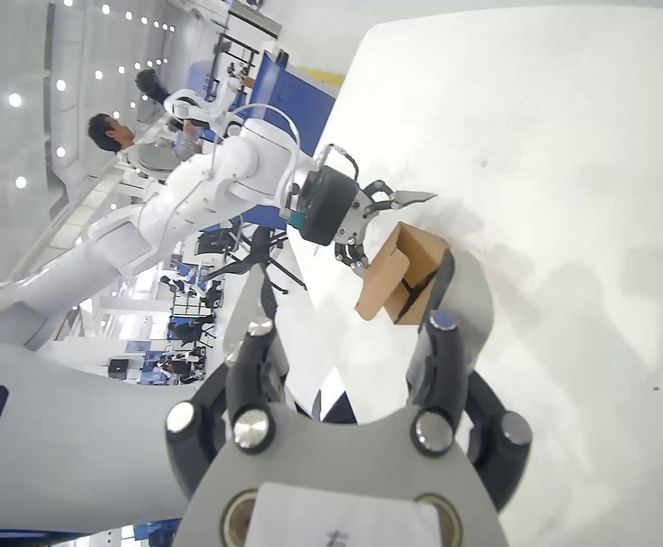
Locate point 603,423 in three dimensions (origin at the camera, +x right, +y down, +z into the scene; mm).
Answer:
(201, 127, 176)

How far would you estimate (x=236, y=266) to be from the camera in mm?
2017

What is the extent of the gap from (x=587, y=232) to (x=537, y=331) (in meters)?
0.096

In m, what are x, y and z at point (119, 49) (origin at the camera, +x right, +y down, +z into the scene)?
(-4.177, -3.931, 4.121)

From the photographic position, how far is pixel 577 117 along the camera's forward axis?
22.3 cm

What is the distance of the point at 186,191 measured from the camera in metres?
0.328

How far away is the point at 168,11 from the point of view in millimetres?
4315

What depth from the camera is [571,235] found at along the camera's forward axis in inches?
8.50

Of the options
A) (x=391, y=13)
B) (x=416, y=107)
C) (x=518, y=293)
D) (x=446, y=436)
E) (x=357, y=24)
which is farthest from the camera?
(x=357, y=24)

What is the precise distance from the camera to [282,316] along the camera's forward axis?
249.5cm

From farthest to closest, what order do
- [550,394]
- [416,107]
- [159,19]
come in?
[159,19], [416,107], [550,394]

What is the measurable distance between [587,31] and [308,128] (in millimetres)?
871

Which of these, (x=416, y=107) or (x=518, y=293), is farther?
(x=416, y=107)

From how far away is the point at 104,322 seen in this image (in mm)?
4577

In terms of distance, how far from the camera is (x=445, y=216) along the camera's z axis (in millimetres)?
328

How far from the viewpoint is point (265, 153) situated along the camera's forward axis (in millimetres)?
305

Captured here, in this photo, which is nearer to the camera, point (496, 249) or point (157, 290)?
point (496, 249)

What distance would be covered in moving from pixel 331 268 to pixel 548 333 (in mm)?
381

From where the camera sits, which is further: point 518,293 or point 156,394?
point 156,394

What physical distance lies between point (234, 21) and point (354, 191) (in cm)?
617.8

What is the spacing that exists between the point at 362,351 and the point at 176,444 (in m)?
0.380

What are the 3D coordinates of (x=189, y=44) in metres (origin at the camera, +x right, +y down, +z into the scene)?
(-3.113, -4.388, 4.701)

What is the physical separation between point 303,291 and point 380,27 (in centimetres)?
192.3
